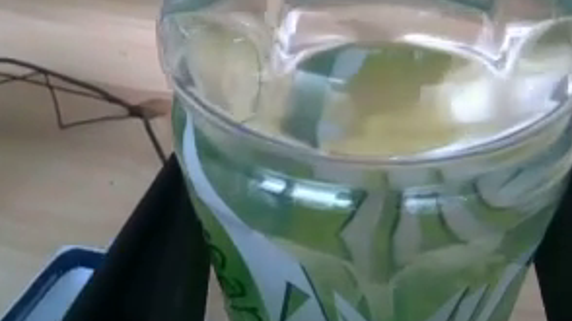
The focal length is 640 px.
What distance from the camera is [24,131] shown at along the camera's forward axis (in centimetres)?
73.2

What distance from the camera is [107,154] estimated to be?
667 millimetres

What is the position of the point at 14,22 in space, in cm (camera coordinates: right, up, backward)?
(-33.7, 17.3, -83.2)

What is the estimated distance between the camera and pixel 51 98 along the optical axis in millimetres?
791

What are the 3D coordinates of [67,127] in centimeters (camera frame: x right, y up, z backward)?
(-23.9, 3.6, -72.9)

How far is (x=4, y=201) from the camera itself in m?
0.613

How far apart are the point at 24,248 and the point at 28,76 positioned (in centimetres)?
36.5

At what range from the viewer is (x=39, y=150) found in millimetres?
692

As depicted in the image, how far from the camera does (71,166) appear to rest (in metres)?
0.657

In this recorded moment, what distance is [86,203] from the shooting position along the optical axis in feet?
1.958

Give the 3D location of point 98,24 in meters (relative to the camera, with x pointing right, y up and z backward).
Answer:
(-0.217, 0.159, -0.773)

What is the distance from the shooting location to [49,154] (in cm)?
68.2

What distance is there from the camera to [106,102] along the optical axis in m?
0.769
